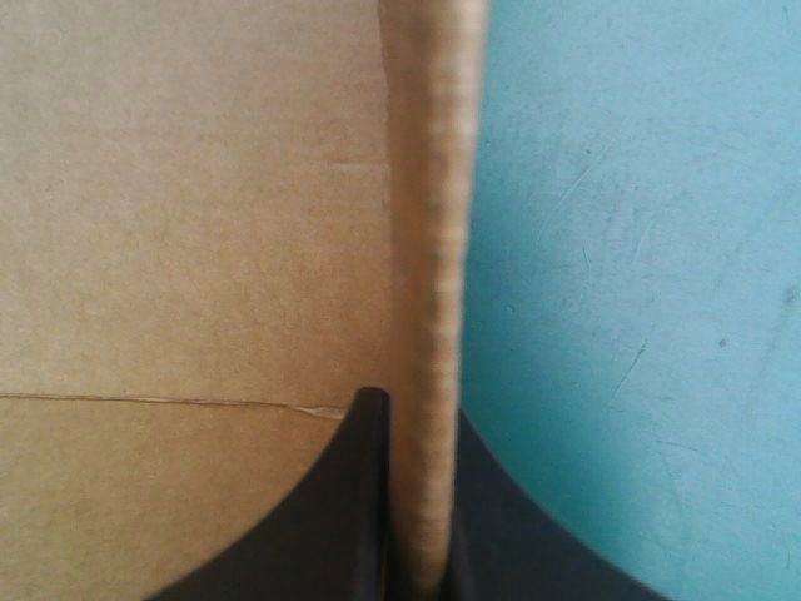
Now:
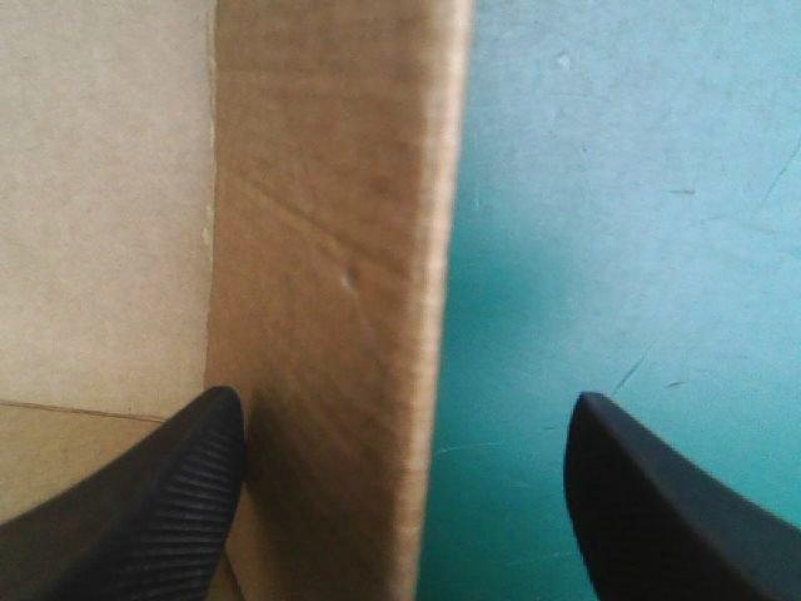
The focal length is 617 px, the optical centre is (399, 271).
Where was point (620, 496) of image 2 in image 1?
on the gripper
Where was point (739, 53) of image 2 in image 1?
[599, 314]
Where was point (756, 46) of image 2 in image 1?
[608, 312]
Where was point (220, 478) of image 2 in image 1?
on the gripper
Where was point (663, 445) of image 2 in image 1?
on the gripper
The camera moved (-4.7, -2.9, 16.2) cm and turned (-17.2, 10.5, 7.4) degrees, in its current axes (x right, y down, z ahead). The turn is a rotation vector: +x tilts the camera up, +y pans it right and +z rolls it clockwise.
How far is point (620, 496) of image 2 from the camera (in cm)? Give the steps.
In image 1: it moves with the camera, so can't triangulate
Depth by eye ≈ 9.7 cm
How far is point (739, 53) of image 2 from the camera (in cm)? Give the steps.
In image 1: (599, 314)
Lens distortion: small
Without the rotation = (599, 314) rotated by (17.2, -10.5, -7.4) degrees = (475, 109)
Disparity in x = 475 − 739 = -264 px
Pixels from centre = 475 − 399 = 76 px
Depth = (focal length × move right − pixels from centre × move ahead) ÷ disparity = (617 × (-4.7) − 76 × 16.2) ÷ (-264) = (-2899.9 − 1231.2) ÷ (-264) = -4131.1 ÷ (-264) = 15.6 cm
